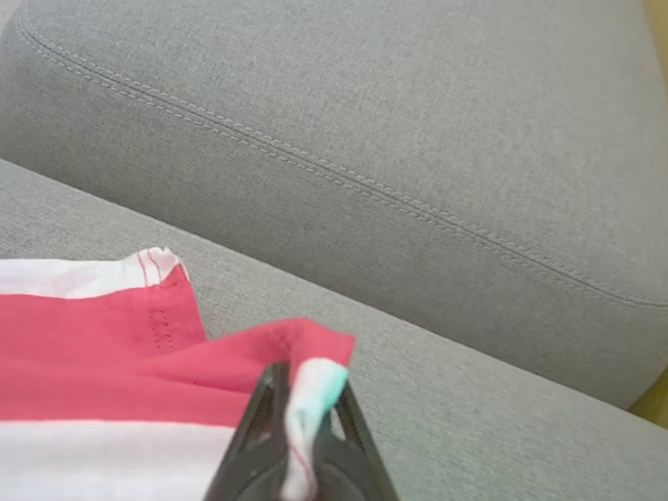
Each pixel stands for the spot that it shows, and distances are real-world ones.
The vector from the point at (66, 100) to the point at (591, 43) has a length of 49.0 cm.
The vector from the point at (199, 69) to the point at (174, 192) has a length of 8.0 cm.
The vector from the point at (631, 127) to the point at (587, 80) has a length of 5.8 cm.
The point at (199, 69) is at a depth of 34.7 cm.
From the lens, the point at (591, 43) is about 55.2 cm away.
